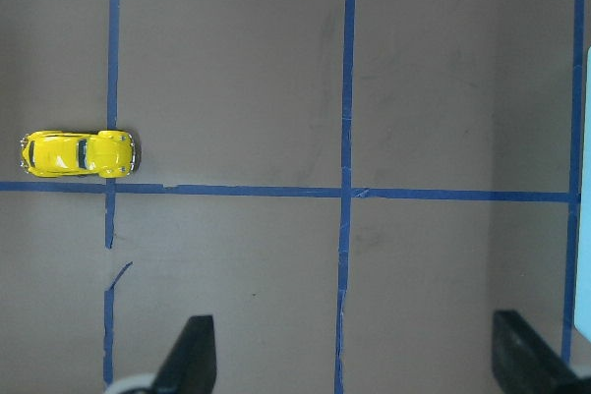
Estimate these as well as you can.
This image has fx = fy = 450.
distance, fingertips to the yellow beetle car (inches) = 15.6
